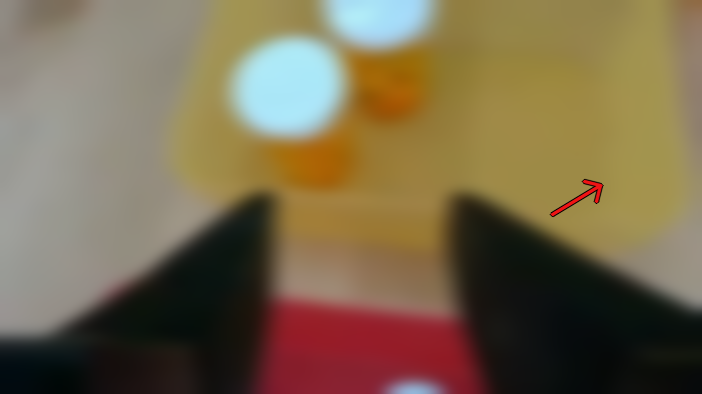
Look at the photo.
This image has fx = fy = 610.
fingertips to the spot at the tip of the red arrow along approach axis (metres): 0.147
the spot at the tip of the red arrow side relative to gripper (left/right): right
